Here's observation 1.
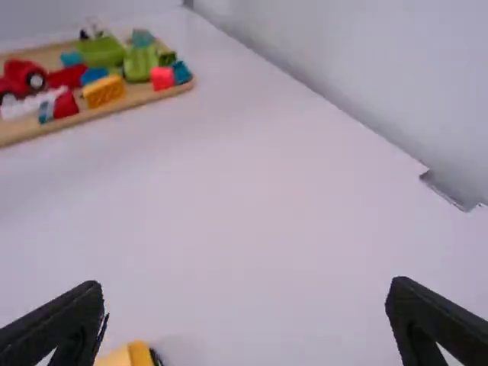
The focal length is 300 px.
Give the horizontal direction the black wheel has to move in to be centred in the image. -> right
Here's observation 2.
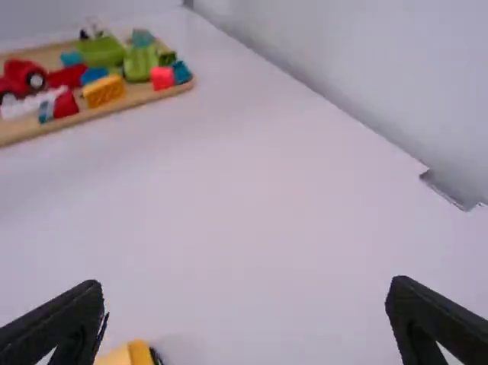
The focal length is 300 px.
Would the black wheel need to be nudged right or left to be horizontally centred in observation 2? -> right
